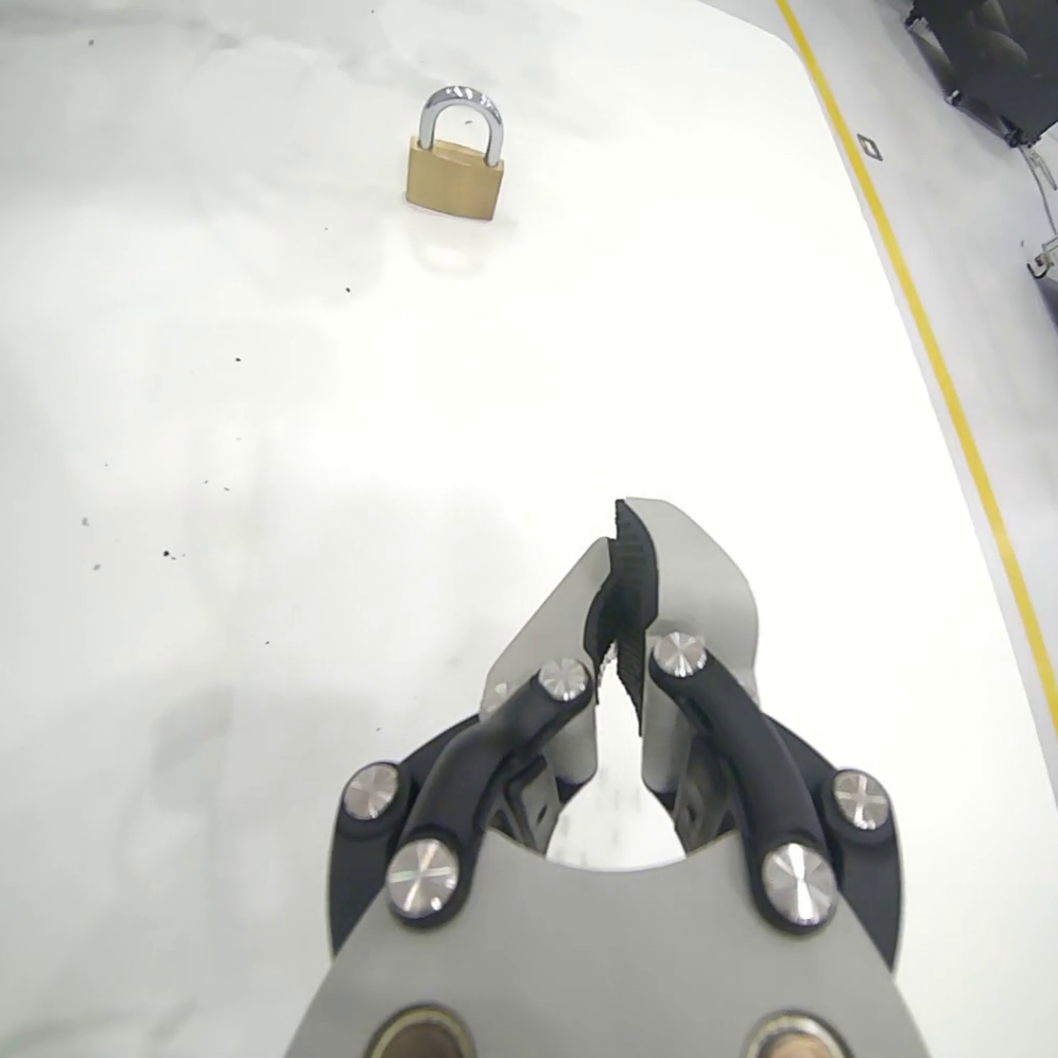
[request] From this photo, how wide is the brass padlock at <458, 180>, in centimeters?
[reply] 4.5 centimeters
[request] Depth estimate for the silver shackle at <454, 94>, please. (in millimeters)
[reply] 223 millimeters
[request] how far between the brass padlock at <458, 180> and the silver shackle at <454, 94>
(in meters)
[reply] 0.037 meters
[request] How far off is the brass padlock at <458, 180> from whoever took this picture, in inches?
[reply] 10.0 inches
